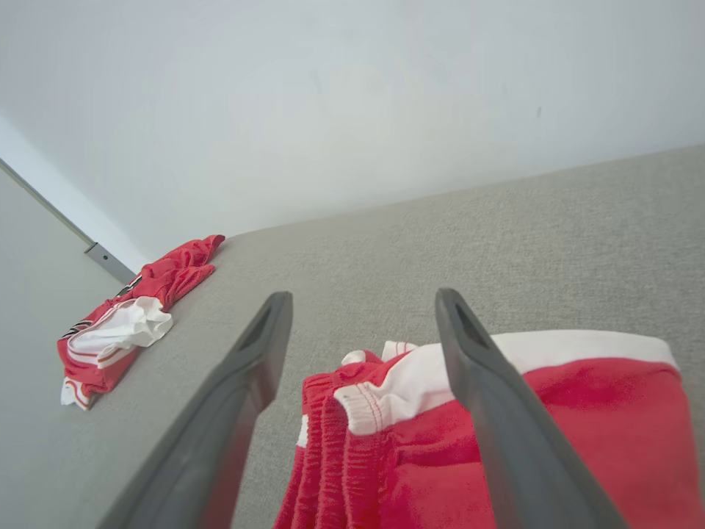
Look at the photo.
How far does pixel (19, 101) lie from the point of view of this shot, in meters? 0.863 m
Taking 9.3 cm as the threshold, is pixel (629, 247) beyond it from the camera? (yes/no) yes
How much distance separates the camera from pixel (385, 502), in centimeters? 14.1 cm
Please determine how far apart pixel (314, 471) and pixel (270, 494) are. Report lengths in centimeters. 7.5 cm
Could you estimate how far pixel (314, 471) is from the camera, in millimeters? 162 mm
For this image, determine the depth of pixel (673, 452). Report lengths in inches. 4.2 in
